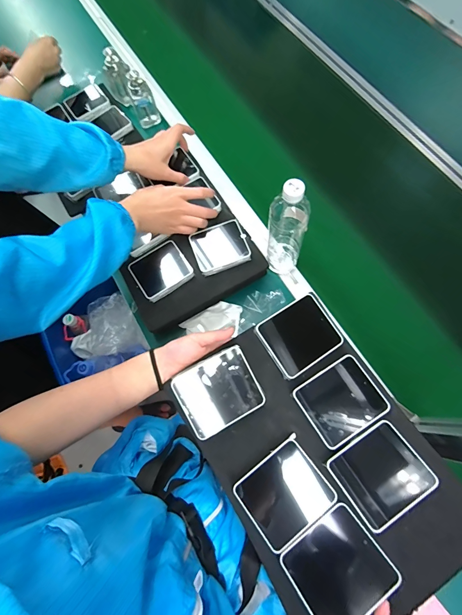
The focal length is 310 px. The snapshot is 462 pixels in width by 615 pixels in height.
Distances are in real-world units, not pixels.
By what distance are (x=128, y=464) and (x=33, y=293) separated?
0.261 m

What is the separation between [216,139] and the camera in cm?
122.4

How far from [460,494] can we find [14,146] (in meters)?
0.778

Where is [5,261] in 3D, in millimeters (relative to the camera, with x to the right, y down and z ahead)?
(-253, -52, 349)

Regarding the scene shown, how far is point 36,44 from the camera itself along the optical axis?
2.526 ft

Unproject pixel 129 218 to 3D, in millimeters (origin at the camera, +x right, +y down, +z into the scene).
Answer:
(-165, -144, 506)

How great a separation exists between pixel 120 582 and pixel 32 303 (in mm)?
321

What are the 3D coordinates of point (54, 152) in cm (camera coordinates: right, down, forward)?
(-29.2, -25.6, 51.6)

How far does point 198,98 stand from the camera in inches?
44.55

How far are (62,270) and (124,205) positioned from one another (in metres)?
0.162

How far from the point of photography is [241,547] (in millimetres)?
383

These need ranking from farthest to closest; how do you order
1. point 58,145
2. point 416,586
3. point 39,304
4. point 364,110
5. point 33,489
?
point 364,110, point 58,145, point 39,304, point 416,586, point 33,489

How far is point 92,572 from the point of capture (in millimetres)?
197

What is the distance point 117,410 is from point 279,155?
3.912 feet

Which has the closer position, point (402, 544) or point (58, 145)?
point (402, 544)

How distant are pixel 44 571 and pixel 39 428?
180mm

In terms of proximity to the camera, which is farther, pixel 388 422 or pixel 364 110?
pixel 364 110

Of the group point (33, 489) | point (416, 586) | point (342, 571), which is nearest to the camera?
point (33, 489)

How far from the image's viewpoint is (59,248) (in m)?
0.420

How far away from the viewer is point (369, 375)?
16.67 inches

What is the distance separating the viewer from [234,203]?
76.7 centimetres

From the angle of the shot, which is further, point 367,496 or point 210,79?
point 210,79

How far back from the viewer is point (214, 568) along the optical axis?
35.2cm
